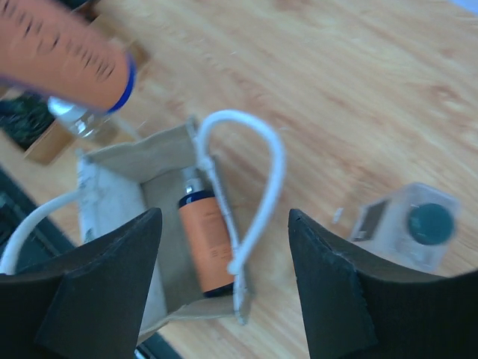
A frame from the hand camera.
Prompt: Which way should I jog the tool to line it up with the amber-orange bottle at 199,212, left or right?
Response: left

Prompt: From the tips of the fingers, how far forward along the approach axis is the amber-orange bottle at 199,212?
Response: 0.135 meters

